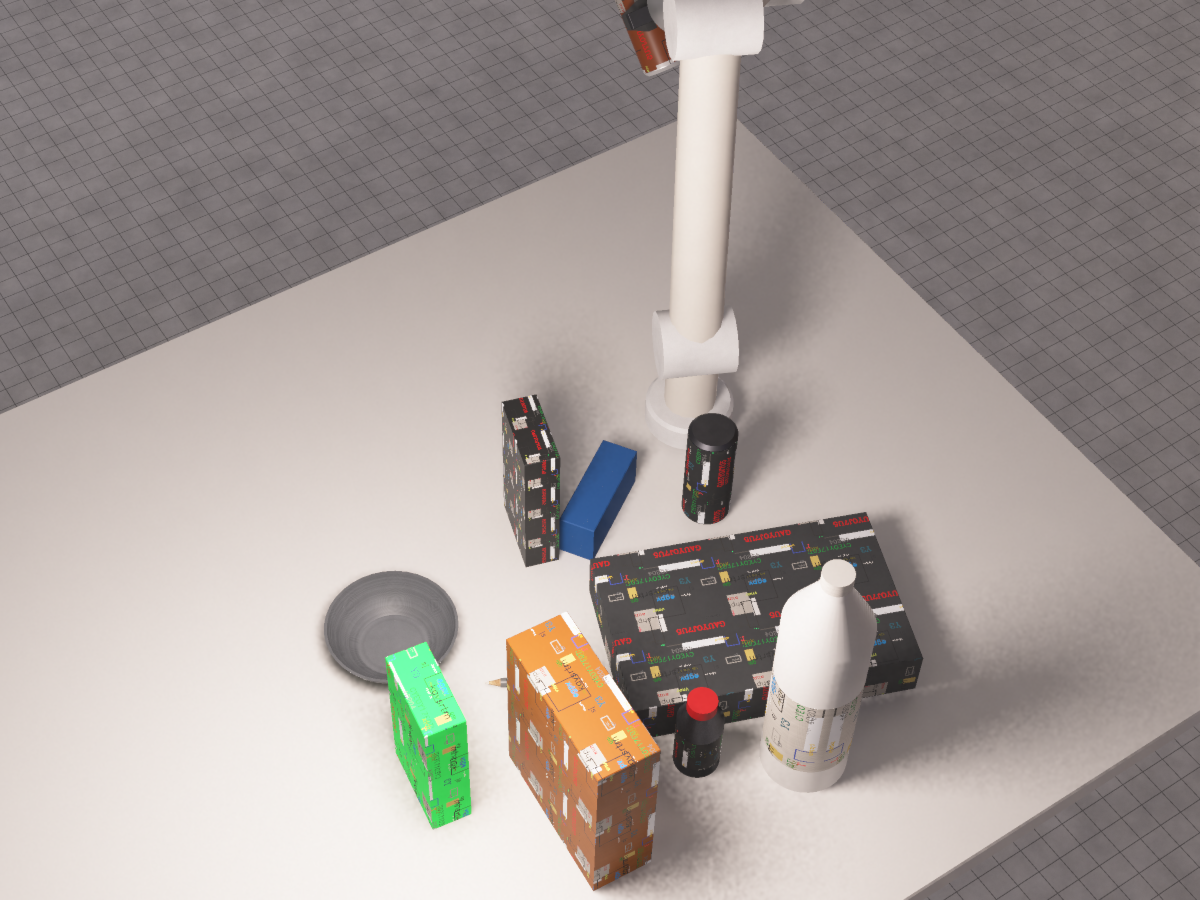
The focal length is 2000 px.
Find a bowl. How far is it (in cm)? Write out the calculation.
Position in the image: (388, 621)
Edge pixels: (328, 647), (452, 601)
Span in the image = √((452 - 328)² + (647 - 601)²) = 132 px
Actual span ≈ 13.5 cm
Depth = focal length × actual span / span in the image = 2000 × 13.5 / 132 = 204.5 cm
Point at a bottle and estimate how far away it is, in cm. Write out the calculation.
Position in the image: (817, 681)
Edge pixels: (773, 668), (864, 683)
Span in the image = √((864 - 773)² + (683 - 668)²) = 92 px
Actual span ≈ 8.4 cm
Depth = focal length × actual span / span in the image = 2000 × 8.4 / 92 = 182.6 cm
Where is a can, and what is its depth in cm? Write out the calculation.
Position in the image: (709, 468)
Edge pixels: (685, 465), (733, 471)
Span in the image = √((733 - 685)² + (471 - 465)²) = 48 px
Actual span ≈ 5.1 cm
Depth = focal length × actual span / span in the image = 2000 × 5.1 / 48 = 212.5 cm
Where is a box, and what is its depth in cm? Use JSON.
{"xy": [581, 750], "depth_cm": 175.8}
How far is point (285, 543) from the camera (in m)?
2.15
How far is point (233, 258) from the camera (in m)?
3.55
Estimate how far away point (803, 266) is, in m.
2.44
